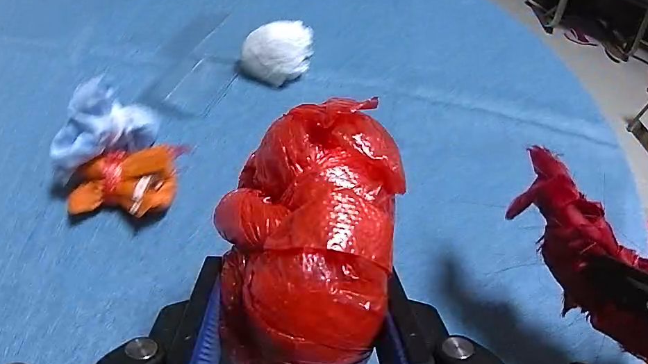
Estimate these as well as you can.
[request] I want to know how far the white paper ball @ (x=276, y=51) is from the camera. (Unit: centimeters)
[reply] The camera is 33 centimeters from the white paper ball @ (x=276, y=51).
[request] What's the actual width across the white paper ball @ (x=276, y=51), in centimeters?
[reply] Best guess: 6 centimeters.
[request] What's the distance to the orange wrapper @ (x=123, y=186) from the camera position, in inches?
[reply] Depth: 10 inches.
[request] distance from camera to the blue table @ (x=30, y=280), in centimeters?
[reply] 21 centimeters.
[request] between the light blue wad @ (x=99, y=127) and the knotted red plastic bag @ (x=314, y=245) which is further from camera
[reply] The light blue wad.
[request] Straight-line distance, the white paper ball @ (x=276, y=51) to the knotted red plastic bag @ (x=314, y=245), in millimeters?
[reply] Roughly 263 millimeters.
